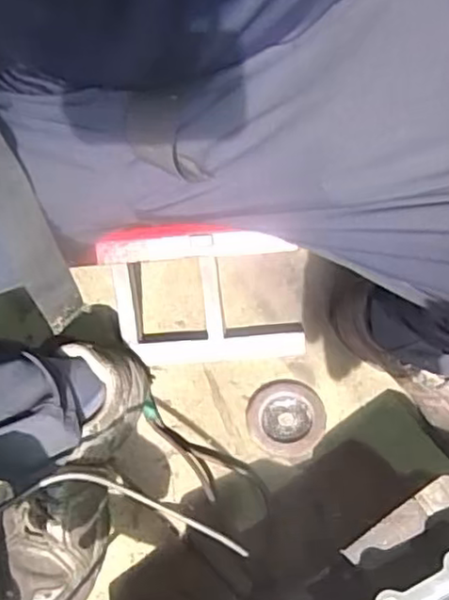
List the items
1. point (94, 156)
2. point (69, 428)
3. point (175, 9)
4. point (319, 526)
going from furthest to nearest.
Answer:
point (319, 526), point (69, 428), point (94, 156), point (175, 9)

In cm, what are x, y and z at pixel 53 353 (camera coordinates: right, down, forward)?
(-17.1, 5.7, 67.3)

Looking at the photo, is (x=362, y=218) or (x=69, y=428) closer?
(x=362, y=218)

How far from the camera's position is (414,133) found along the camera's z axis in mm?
344

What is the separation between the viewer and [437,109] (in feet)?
1.132

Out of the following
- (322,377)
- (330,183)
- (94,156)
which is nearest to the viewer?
(330,183)

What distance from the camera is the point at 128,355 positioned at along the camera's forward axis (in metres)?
0.708

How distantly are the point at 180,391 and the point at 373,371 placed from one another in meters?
0.224

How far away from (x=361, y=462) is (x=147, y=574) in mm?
260

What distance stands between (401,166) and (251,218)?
4.27 inches

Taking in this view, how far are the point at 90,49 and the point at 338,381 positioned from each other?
0.487 meters

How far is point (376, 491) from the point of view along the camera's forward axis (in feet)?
2.189

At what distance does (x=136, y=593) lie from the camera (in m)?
0.644

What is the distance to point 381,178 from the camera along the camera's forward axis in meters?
0.347

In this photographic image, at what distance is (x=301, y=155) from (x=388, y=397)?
42.0 centimetres

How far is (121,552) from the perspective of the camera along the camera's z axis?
0.664 meters

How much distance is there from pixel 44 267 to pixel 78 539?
0.307m

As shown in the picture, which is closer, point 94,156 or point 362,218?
point 362,218

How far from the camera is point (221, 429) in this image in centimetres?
72.1

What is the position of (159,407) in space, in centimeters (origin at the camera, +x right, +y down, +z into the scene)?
(-7.3, 12.3, 73.3)

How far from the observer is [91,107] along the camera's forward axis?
0.403 m

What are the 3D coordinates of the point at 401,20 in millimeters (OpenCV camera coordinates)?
(98, -149, 378)

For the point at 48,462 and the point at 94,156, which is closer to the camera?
the point at 94,156
